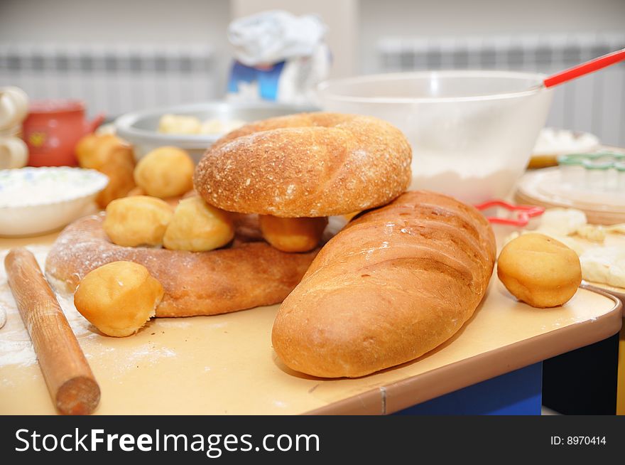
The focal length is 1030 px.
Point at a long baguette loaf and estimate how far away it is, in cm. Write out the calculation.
Position in the image: (387, 287)
Edges: (283, 360), (485, 221)
Size in pixels = √((485 − 283)² + (360 − 221)²) = 245 px
Actual size ≈ 20.8 cm
Distance = focal length × actual size / size in pixels = 1030 × 20.8 / 245 = 87.4 cm
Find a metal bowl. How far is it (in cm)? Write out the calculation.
Position in the image: (207, 110)
Edges: (117, 134), (317, 109)
Size in pixels = √((317 − 117)² + (134 − 109)²) = 202 px
Actual size ≈ 28.4 cm
Distance = focal length × actual size / size in pixels = 1030 × 28.4 / 202 = 144.8 cm
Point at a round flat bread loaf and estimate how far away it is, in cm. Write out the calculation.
Position in the image: (307, 166)
Edges: (196, 175), (411, 156)
Size in pixels = √((411 − 196)² + (175 − 156)²) = 216 px
Actual size ≈ 20.0 cm
Distance = focal length × actual size / size in pixels = 1030 × 20.0 / 216 = 95.4 cm
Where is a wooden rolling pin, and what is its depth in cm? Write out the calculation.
Position in the image: (51, 337)
Edges: (13, 249), (85, 414)
Size in pixels = √((85 − 13)² + (414 − 249)²) = 180 px
Actual size ≈ 15.1 cm
Distance = focal length × actual size / size in pixels = 1030 × 15.1 / 180 = 86.4 cm
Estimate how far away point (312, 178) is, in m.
0.935
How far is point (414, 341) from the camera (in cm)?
84.7
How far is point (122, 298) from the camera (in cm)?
91.3
